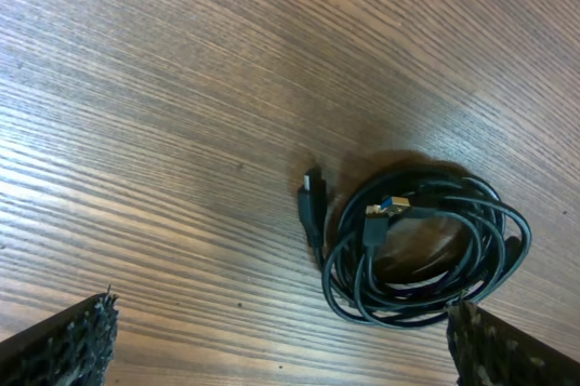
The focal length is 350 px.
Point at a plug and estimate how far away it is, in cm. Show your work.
Position in the image: (312, 200)
Edges: (312, 169), (312, 247)
Size in pixels = 247 - 169 = 78 px
Physical size ≈ 4.8 cm
Depth = focal length * physical size / size in pixels = 350 * 4.8 / 78 = 21.5 cm
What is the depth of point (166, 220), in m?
0.207
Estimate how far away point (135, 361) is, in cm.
26.3
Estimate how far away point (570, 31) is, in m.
0.202
